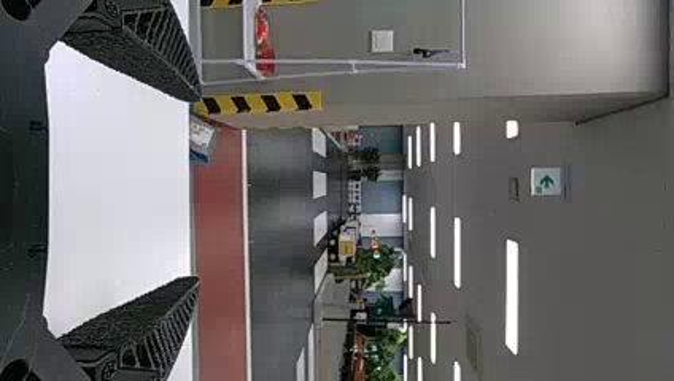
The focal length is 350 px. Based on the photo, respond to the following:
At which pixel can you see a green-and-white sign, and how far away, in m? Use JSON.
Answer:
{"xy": [547, 183], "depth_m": 2.796}

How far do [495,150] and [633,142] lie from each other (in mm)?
2385

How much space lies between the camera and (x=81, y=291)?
13.22 inches

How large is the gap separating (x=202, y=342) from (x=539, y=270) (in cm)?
303.0

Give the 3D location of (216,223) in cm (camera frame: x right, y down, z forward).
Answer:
(-90.1, 25.5, 257.7)

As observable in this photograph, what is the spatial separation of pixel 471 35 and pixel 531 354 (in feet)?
10.507

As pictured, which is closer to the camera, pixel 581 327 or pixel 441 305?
pixel 581 327

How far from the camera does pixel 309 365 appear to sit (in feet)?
19.002

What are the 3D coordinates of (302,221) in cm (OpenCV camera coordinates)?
(-56.7, 53.5, 569.6)

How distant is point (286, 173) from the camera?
471.1cm

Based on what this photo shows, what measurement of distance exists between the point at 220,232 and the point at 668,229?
2.821 metres

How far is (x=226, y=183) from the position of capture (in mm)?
2765

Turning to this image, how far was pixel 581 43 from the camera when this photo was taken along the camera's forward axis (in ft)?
6.116

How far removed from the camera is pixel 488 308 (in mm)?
4731

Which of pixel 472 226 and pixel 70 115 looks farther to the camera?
pixel 472 226

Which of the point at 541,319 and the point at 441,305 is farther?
the point at 441,305

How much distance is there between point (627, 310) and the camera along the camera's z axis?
2176mm

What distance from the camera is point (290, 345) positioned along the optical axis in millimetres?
4685
